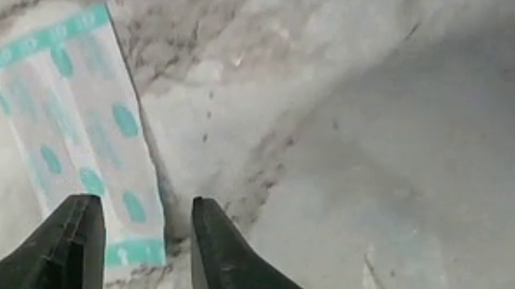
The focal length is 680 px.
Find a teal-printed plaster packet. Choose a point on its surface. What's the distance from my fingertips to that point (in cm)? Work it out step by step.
Where the fingertips would meet: pixel (143, 213), depth ≈ 14.9 cm
Teal-printed plaster packet: pixel (63, 84), depth ≈ 23.9 cm
Forward = object depth - fingertip depth = 23.9 - 14.9 = 9.0 cm
Right of the fingertips ≈ -3.2 cm
Down from the fingertips ≈ -3.3 cm
Distance = sqrt(forward^2 + right^2 + down^2) = sqrt(9.0^2 + (-3.2)^2 + (-3.3)^2) = 10.1 cm
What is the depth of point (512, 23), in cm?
15.6
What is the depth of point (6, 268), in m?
0.101
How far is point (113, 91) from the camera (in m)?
0.227
